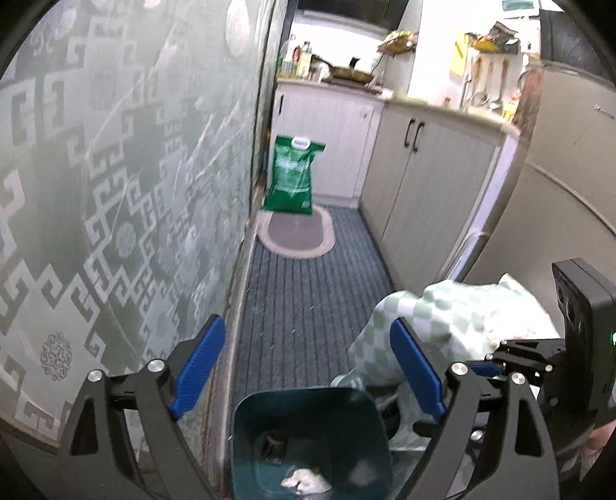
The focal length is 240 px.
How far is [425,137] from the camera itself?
2.359ft

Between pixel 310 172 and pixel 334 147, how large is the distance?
0.685ft

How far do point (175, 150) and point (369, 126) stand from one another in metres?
1.218

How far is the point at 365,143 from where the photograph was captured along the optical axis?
121.3 cm

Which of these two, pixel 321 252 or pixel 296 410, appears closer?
pixel 296 410

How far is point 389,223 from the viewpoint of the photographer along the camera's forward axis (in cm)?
102.9

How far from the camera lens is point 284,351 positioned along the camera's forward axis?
0.666 m

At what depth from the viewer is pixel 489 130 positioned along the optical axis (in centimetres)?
41.2

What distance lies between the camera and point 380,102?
1056 millimetres

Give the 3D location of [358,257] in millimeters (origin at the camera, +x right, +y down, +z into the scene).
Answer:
(246, 16, 1083)

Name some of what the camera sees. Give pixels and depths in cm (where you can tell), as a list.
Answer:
- green-and-white checkered cloth [443, 319]: 24.9 cm
- oval mat [297, 235]: 114.8 cm
- green bag [293, 181]: 122.3 cm
- bin [308, 408]: 37.8 cm
- frosted patterned glass door [116, 192]

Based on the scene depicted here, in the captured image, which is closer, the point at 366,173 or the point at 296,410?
the point at 296,410

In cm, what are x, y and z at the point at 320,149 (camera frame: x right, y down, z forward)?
(8.2, -58.6, 121.9)

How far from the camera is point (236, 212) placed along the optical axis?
65.8 cm

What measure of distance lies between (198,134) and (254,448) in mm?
636

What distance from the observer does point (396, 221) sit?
0.963 metres

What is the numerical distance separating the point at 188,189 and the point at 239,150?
13.26 inches

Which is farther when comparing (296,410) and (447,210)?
(447,210)
